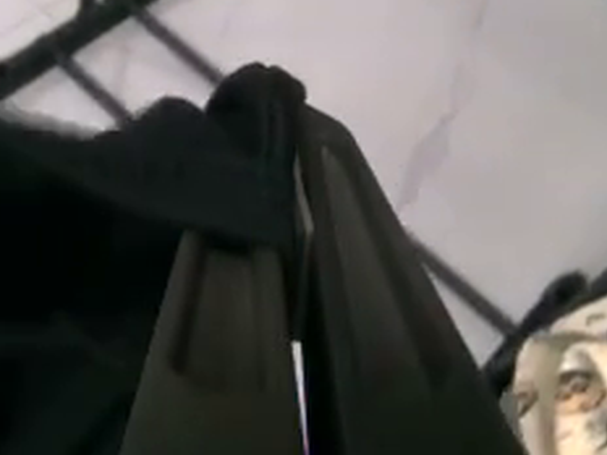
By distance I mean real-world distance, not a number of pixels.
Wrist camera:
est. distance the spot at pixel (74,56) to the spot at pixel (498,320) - 2.2 ft.
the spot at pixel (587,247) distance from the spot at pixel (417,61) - 1.2 ft.
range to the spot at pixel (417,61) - 4.3 ft.
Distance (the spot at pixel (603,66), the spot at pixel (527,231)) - 1.2 ft.
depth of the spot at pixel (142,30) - 3.9 ft.
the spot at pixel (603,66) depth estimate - 4.5 ft.
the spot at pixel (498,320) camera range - 3.7 ft.
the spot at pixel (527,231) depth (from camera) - 3.9 ft.
